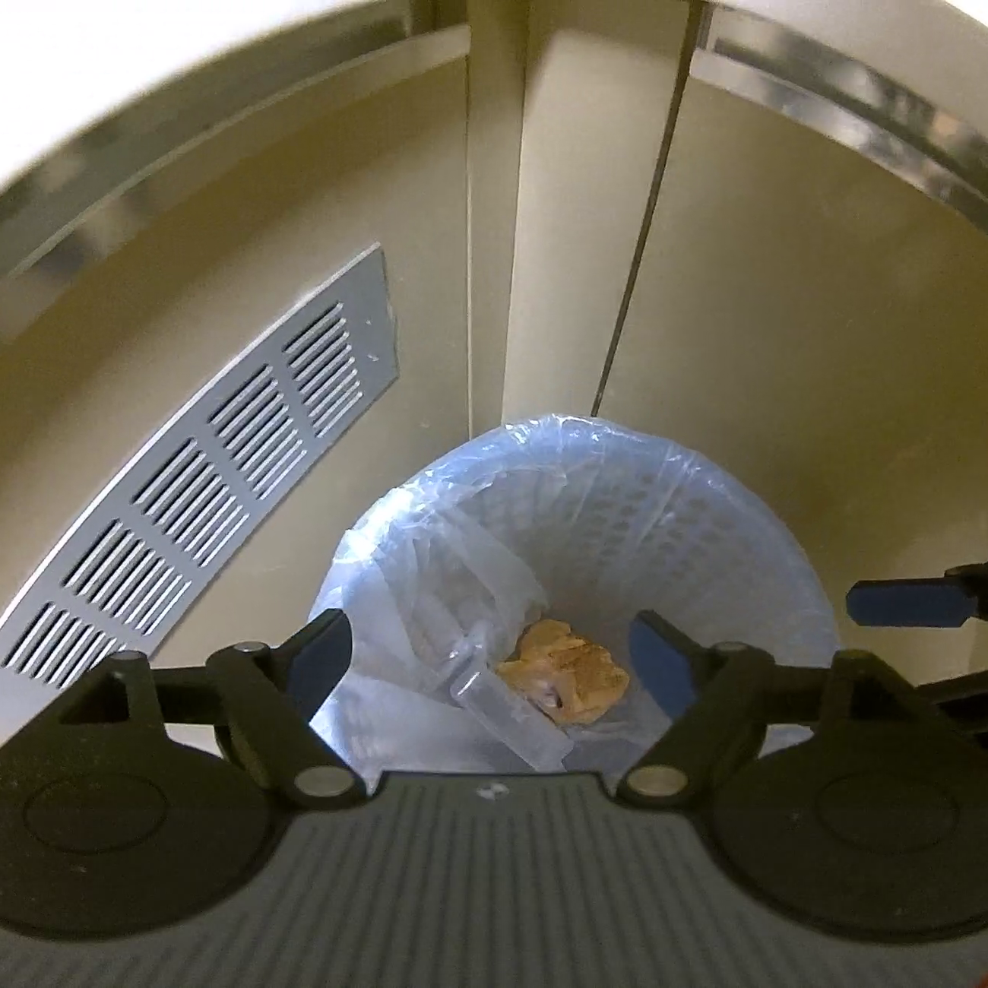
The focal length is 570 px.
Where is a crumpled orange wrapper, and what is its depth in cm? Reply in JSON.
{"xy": [568, 677], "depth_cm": 37.7}
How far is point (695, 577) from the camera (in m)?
0.304
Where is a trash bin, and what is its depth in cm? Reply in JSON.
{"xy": [727, 533], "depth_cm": 27.4}
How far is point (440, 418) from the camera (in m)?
0.334
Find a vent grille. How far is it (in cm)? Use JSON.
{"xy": [202, 517], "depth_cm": 19.1}
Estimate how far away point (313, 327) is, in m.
0.194
